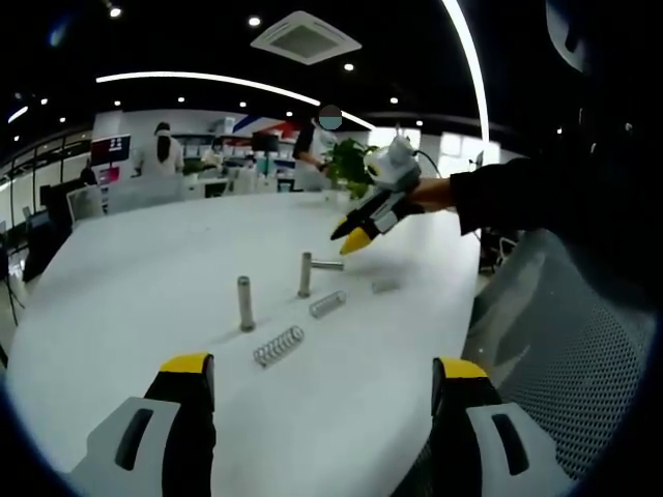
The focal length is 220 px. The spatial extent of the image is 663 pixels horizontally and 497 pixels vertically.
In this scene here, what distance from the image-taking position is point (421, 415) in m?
0.128

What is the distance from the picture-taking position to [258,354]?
17.3 centimetres

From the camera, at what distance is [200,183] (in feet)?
7.973

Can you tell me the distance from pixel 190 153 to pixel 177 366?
15.818 feet

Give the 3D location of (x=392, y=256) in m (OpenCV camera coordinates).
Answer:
(0.137, 0.002, 0.467)

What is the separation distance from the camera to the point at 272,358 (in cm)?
17.6

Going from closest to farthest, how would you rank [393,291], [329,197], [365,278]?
1. [393,291]
2. [365,278]
3. [329,197]

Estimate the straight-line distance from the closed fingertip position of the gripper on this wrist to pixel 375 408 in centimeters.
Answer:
7.2

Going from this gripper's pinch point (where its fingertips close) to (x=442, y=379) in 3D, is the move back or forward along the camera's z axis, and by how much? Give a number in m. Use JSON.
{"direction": "back", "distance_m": 0.040}

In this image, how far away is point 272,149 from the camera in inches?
135.95

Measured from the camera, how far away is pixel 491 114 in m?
2.470

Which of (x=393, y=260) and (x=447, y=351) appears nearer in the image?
(x=447, y=351)

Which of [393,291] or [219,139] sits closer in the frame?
[393,291]

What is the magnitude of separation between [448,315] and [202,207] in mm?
933

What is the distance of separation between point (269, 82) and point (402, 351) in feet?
15.409

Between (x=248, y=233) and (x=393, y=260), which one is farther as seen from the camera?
(x=248, y=233)

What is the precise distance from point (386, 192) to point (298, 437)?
348 millimetres

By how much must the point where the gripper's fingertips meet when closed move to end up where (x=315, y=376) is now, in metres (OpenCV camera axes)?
(-0.015, 0.044, 0.050)

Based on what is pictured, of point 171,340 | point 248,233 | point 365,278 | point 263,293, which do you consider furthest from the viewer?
point 248,233

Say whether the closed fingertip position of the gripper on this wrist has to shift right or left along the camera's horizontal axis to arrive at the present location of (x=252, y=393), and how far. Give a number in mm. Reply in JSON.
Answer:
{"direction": "left", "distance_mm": 63}

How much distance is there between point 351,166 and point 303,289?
0.725 meters

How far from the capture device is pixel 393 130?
14.792ft

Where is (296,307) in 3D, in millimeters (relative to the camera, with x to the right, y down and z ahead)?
(-39, 63, 259)

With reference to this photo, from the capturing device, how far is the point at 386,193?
0.346m

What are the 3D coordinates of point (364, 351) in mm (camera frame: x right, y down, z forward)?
(34, 94, 199)

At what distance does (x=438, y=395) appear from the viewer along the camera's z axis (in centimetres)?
7.1

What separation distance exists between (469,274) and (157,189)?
54.86 inches
